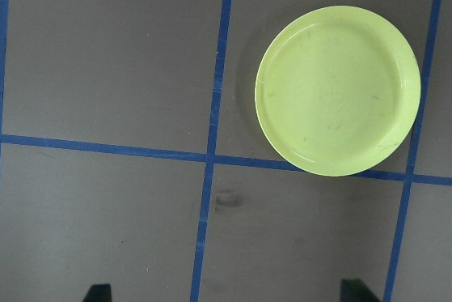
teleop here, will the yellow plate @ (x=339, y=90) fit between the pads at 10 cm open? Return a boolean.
False
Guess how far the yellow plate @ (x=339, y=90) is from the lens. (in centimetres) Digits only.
42.6
